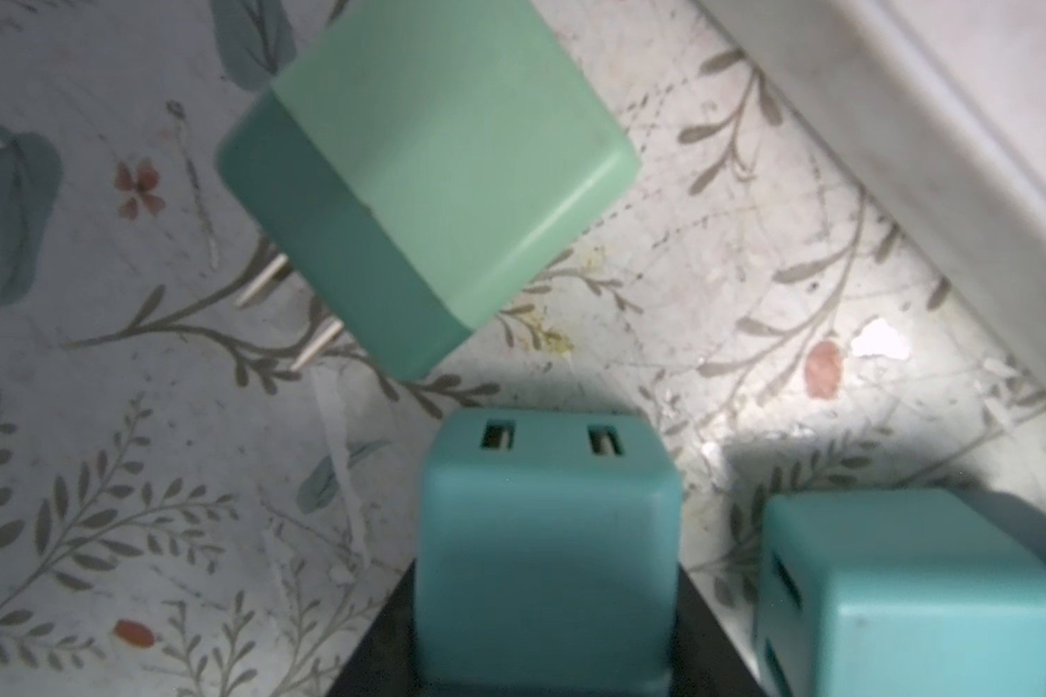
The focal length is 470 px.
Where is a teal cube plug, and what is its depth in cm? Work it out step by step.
Position in the image: (547, 568)
Edge pixels: (419, 543), (677, 557)
Size in pixels = √((677 − 419)² + (557 − 543)²) = 258 px
Real size ≈ 3.8 cm
Depth = focal length × real size / size in pixels = 470 × 3.8 / 258 = 6.9 cm
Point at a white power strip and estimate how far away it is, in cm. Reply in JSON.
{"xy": [981, 35], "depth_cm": 5.2}
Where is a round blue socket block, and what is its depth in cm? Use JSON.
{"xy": [939, 614], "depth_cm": 6.9}
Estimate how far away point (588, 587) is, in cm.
7.0
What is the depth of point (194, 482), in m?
0.100
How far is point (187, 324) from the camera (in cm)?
9.4
